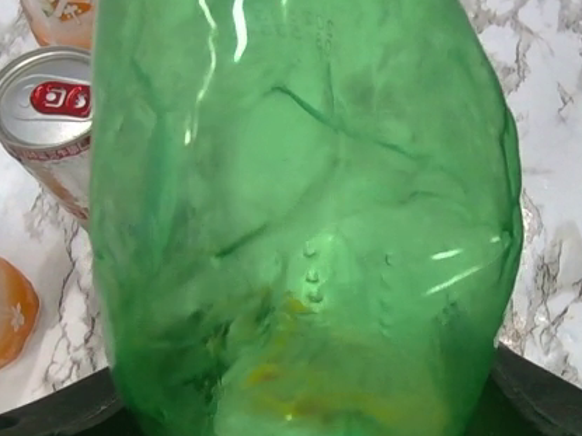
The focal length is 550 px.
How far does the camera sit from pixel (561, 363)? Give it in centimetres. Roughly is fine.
About 30 centimetres
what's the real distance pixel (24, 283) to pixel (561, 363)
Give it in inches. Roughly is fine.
About 12 inches
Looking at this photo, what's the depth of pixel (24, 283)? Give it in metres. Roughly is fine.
About 0.32 metres
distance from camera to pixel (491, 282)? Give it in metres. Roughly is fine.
About 0.08 metres
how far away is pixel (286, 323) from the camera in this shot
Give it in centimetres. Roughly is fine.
About 8 centimetres
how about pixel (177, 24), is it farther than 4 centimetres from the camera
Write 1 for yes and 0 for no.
1
